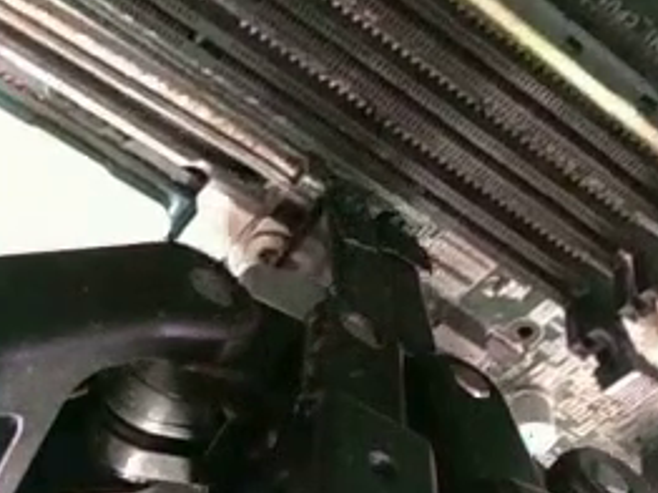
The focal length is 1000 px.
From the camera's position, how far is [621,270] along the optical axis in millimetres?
151

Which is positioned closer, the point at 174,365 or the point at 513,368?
the point at 174,365

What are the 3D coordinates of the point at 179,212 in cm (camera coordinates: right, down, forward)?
(-2.3, -0.5, 15.3)

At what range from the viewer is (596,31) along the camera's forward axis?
13.6cm

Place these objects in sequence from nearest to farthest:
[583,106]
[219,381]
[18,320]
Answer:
1. [18,320]
2. [219,381]
3. [583,106]

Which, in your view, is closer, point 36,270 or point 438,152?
point 36,270

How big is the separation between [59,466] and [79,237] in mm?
60

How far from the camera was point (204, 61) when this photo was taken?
0.141 m

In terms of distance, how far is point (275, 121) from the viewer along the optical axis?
14.8 cm

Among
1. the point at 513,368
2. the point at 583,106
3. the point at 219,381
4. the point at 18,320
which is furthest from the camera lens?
the point at 513,368

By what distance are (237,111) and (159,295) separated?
0.168 ft

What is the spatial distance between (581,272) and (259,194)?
51 mm

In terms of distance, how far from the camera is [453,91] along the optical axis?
143mm

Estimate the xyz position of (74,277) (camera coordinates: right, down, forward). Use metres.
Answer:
(-0.025, 0.003, 0.097)

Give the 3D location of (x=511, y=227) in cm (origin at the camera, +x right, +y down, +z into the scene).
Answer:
(2.7, -0.3, 15.2)

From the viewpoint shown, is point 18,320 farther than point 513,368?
No

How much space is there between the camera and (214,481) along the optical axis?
0.109 metres

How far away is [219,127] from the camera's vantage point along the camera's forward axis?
0.148 metres

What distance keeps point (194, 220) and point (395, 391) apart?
0.056m

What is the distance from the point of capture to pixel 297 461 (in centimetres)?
9.1

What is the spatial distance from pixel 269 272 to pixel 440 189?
1.24 inches

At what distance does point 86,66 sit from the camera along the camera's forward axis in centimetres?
14.3

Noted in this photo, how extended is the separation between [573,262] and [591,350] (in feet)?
0.047
